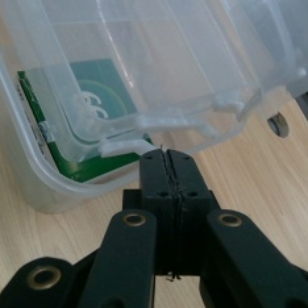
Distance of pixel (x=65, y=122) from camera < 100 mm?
no
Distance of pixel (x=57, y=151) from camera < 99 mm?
no
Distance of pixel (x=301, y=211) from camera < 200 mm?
no
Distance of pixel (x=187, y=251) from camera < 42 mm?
no
